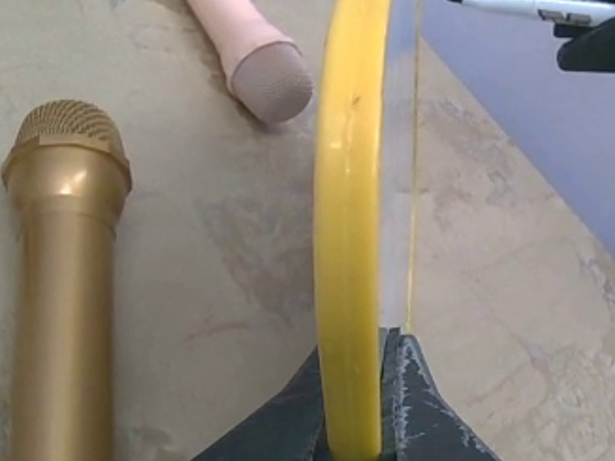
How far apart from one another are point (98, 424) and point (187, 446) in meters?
0.053

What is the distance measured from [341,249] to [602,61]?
0.841 ft

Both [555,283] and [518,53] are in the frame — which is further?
[518,53]

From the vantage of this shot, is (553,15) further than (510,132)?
No

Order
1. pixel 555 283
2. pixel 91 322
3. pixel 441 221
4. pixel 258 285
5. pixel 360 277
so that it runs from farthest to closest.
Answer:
pixel 555 283 > pixel 441 221 > pixel 258 285 > pixel 91 322 > pixel 360 277

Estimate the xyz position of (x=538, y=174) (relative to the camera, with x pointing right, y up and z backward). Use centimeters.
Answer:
(21.7, 5.3, -66.7)

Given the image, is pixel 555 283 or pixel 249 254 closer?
pixel 249 254

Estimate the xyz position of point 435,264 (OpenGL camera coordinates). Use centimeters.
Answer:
(8.5, -2.3, -48.0)

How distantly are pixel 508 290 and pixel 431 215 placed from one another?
0.077 metres

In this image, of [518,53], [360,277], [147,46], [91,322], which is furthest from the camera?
[518,53]

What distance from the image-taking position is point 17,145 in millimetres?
309

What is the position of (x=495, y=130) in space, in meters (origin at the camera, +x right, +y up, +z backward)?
(0.177, 0.094, -0.675)

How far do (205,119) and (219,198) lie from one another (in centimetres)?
6.1

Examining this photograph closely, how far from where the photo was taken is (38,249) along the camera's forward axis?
28.7cm

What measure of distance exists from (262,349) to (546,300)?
26.6 centimetres

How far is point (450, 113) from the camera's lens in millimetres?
637

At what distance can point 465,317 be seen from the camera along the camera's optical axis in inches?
18.14

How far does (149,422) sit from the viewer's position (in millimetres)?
300

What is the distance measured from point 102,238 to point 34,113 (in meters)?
0.065

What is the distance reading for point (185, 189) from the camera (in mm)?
394

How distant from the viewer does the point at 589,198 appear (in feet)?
2.248

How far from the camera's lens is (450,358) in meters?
0.425

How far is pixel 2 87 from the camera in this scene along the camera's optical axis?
37.1 centimetres
